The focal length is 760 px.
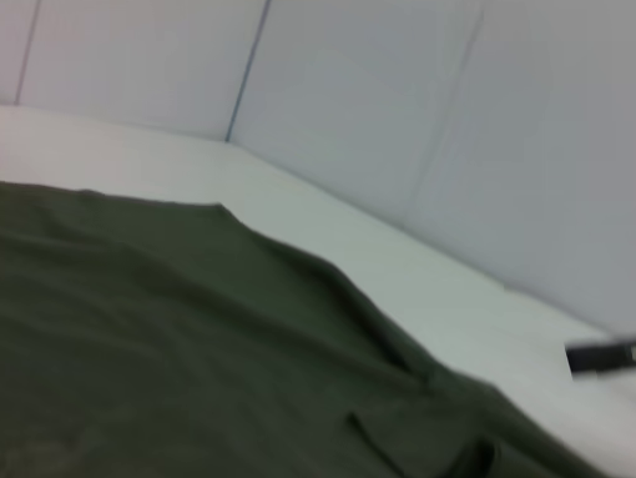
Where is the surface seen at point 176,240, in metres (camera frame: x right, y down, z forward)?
(-0.132, 0.001, 0.708)

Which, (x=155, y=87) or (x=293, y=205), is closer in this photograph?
(x=293, y=205)

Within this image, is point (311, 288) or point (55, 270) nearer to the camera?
point (55, 270)

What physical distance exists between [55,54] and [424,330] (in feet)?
2.216

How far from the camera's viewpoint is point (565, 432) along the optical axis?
57.2cm

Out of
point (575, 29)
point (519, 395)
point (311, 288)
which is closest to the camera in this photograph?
point (519, 395)

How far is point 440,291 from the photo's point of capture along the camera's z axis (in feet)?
2.801

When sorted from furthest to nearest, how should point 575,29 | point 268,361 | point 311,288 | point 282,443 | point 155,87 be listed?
point 155,87, point 575,29, point 311,288, point 268,361, point 282,443

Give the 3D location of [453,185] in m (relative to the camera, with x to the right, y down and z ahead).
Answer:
(0.191, -0.076, 1.075)

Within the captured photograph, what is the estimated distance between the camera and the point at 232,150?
1285 mm

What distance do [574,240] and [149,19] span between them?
0.683m

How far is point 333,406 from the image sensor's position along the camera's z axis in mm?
478

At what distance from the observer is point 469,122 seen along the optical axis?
106.1 cm

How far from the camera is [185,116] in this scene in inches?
49.77

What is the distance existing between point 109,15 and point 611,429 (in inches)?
33.84

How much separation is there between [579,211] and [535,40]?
23.2 centimetres

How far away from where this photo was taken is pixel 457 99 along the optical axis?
1075 millimetres

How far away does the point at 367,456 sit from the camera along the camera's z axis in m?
0.433

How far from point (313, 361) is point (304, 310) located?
4.19 inches

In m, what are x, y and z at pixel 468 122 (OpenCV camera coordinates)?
(0.208, -0.161, 1.063)

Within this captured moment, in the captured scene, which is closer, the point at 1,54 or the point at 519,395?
the point at 519,395

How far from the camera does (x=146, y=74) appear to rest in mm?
1177

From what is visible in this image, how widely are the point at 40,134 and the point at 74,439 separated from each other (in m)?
0.666
